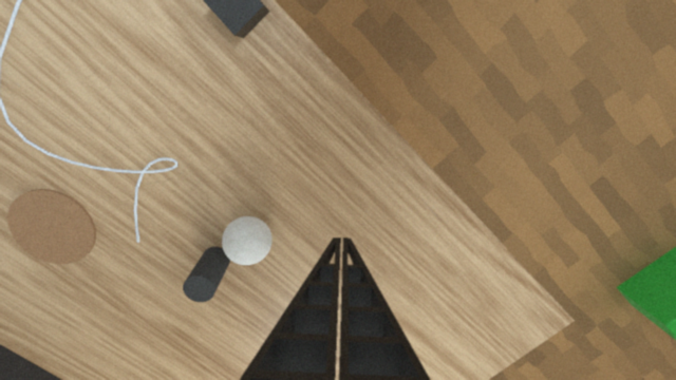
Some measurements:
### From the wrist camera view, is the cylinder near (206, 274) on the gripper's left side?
yes

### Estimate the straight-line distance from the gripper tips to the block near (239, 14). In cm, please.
25.9 centimeters

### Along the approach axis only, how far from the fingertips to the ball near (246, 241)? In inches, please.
7.6 inches

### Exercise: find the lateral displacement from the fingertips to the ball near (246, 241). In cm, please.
10.7 centimeters to the left

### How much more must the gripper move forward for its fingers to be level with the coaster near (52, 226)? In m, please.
0.227 meters

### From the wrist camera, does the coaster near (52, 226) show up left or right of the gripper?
left

